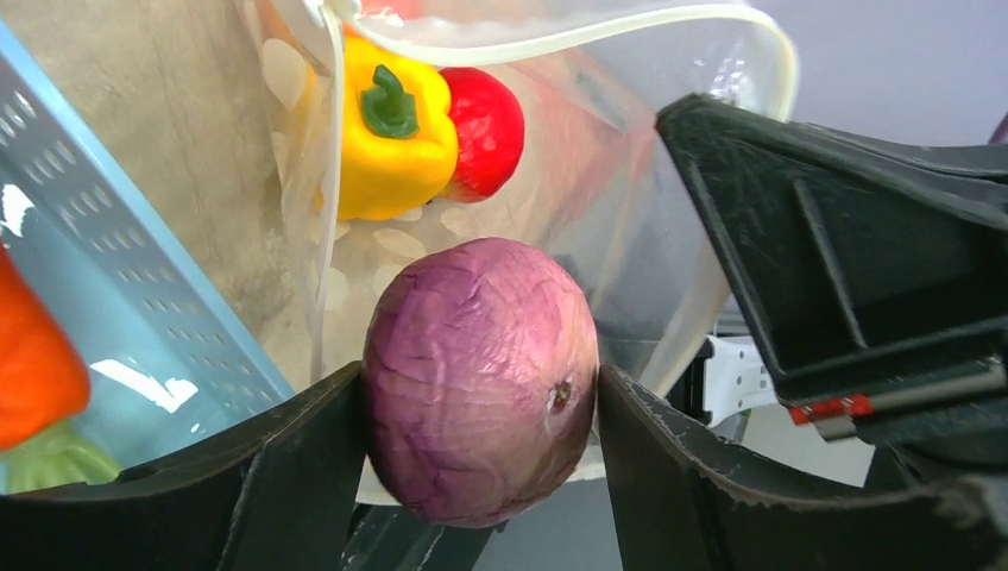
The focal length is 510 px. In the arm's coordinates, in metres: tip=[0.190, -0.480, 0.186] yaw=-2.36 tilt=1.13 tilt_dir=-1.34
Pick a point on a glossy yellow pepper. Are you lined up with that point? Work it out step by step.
Glossy yellow pepper: at (401, 139)
Going straight down, the gripper lands at: (485, 372)
Gap right in the image ≈ 0.022 m, ignoring height (the point only appears left of the landing spot because of the viewpoint)
Gap up in the image ≈ 0.089 m
Image right, in the arm's axes = (cos(yaw), sin(yaw)) = (cos(-2.36), sin(-2.36)) = (-0.710, -0.704)
Image up, in the arm's axes = (-sin(yaw), cos(yaw)) = (0.704, -0.710)
Move = gap right × image right + gap up × image up = 0.022 × (-0.710, -0.704) + 0.089 × (0.704, -0.710) = (0.047, -0.079) m
Goal = tip + move = (0.190, -0.480) + (0.047, -0.079) = (0.237, -0.559) m
Distance to move = √(0.047² + (-0.079)²) = 0.092 m
Lined up (within 0.02 m)? 0.092 ≥ 0.02, so no
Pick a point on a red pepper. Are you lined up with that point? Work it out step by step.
Red pepper: at (487, 118)
Going straight down, the gripper lands at: (485, 372)
Gap right in the image ≈ 0.094 m
Gap up in the image ≈ 0.124 m
Image right, in the arm's axes = (cos(yaw), sin(yaw)) = (cos(-2.36), sin(-2.36)) = (-0.710, -0.704)
Image up, in the arm's axes = (-sin(yaw), cos(yaw)) = (0.704, -0.710)
Move = gap right × image right + gap up × image up = 0.094 × (-0.710, -0.704) + 0.124 × (0.704, -0.710) = (0.021, -0.154) m
Goal = tip + move = (0.190, -0.480) + (0.021, -0.154) = (0.211, -0.634) m
Distance to move = √(0.021² + (-0.154)²) = 0.155 m
Lined up (within 0.02 m)? 0.155 ≥ 0.02, so no
